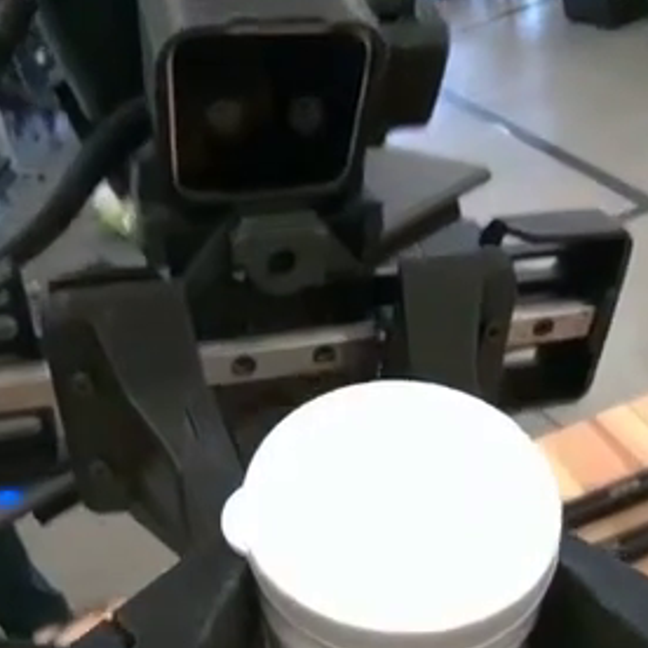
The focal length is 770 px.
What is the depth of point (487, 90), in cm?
452.6
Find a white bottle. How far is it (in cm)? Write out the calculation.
Location: (393, 513)
Endpoints: (264, 609), (536, 609)
Span in the image = 536 - 264 = 272 px
Real span ~ 3.1 cm
Distance = focal length * real span / span in the image = 770 * 3.1 / 272 = 8.8 cm
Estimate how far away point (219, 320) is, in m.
0.176
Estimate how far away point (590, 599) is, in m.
0.082
